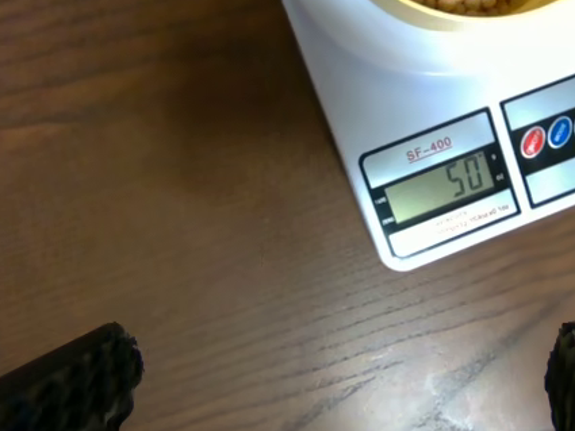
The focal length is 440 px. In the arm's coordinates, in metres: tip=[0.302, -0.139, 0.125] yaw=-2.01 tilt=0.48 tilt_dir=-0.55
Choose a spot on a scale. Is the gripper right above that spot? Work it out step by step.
Scale: at (490, 120)
Going straight down, the gripper lands at: (331, 271)
Offset right in the image ≈ 0.074 m
Offset up in the image ≈ 0.076 m
Image right, in the arm's axes = (cos(yaw), sin(yaw)) = (cos(-2.01), sin(-2.01)) = (-0.425, -0.905)
Image up, in the arm's axes = (-sin(yaw), cos(yaw)) = (0.905, -0.425)
Move = offset right * image right + offset up * image up = 0.074 * (-0.425, -0.905) + 0.076 * (0.905, -0.425) = (0.037, -0.099) m
New position = tip + move = (0.302, -0.139) + (0.037, -0.099) = (0.339, -0.238) m
Length of the move = sqrt(0.037^2 + (-0.099)^2) = 0.106 m
Lined up (within 0.02 m)? 0.106 >= 0.02, so no
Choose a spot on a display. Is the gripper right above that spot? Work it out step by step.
Display: at (457, 180)
Going straight down, the gripper lands at: (331, 271)
Offset right in the image ≈ 0.060 m
Offset up in the image ≈ 0.047 m
Image right, in the arm's axes = (cos(yaw), sin(yaw)) = (cos(-2.01), sin(-2.01)) = (-0.425, -0.905)
Image up, in the arm's axes = (-sin(yaw), cos(yaw)) = (0.905, -0.425)
Move = offset right * image right + offset up * image up = 0.060 * (-0.425, -0.905) + 0.047 * (0.905, -0.425) = (0.017, -0.074) m
New position = tip + move = (0.302, -0.139) + (0.017, -0.074) = (0.319, -0.213) m
Length of the move = sqrt(0.017^2 + (-0.074)^2) = 0.076 m
Lined up (within 0.02 m)? 0.076 >= 0.02, so no
